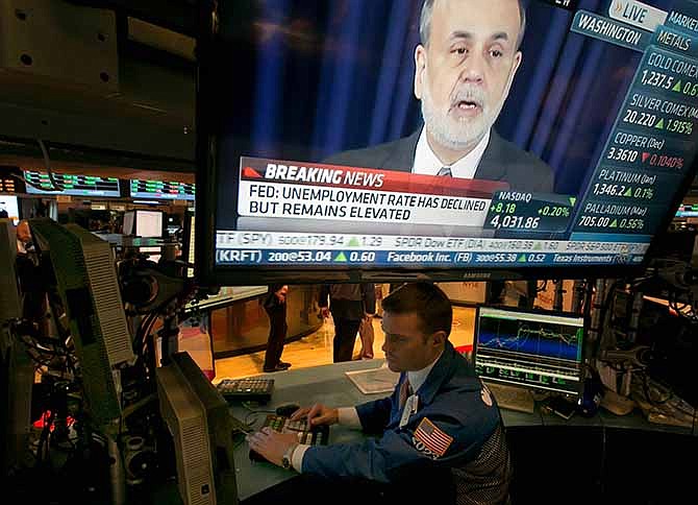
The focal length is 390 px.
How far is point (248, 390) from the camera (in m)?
1.670
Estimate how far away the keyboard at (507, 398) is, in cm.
182.5
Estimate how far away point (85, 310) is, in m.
0.720
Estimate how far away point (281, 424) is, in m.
1.417
